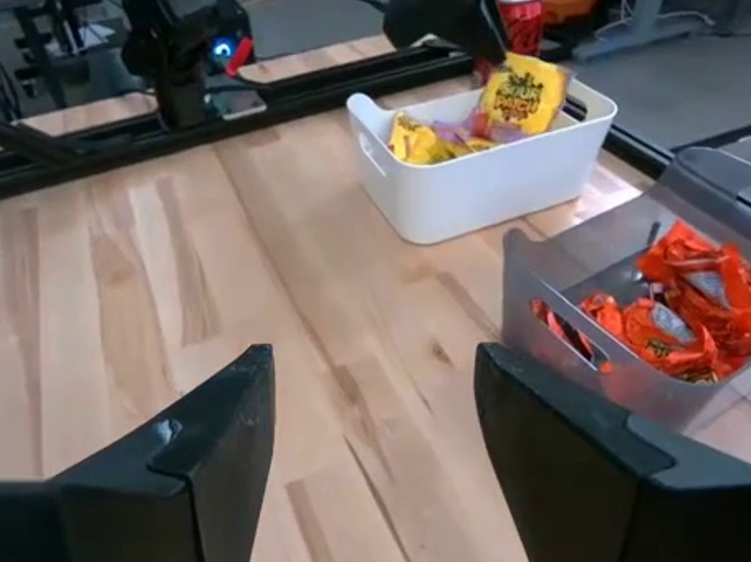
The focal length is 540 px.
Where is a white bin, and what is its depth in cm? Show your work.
Location: (449, 199)
Endpoints: (362, 171), (596, 155)
Size in pixels = √((596 - 362)² + (171 - 155)²) = 235 px
Physical size ≈ 19.3 cm
Distance = focal length × physical size / size in pixels = 540 × 19.3 / 235 = 44.3 cm
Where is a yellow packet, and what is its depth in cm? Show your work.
Location: (523, 96)
Endpoints: (491, 77), (559, 107)
Size in pixels = √((559 - 491)² + (107 - 77)²) = 74 px
Physical size ≈ 6.3 cm
Distance = focal length × physical size / size in pixels = 540 × 6.3 / 74 = 46.0 cm
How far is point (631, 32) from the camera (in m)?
2.638
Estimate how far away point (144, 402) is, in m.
0.355
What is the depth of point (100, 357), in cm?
38.5
